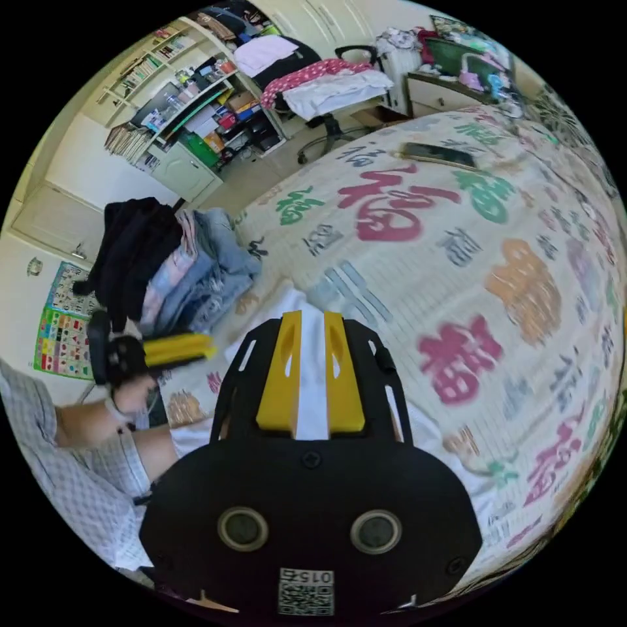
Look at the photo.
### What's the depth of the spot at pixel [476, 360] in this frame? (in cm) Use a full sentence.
In camera coordinates, the spot at pixel [476, 360] has a depth of 17.1 cm.

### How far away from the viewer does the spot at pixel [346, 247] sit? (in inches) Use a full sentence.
The camera sees the spot at pixel [346, 247] at a depth of 10.3 in.

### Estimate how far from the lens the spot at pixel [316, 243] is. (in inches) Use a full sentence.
The range from the camera to the spot at pixel [316, 243] is 11.1 in.

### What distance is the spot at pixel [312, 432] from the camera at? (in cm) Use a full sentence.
The distance from the camera to the spot at pixel [312, 432] is 22.4 cm.

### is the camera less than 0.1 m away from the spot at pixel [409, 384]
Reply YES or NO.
NO

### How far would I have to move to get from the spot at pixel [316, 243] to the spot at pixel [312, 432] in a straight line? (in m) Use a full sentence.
The straight-line distance between the spot at pixel [316, 243] and the spot at pixel [312, 432] is 0.282 m.

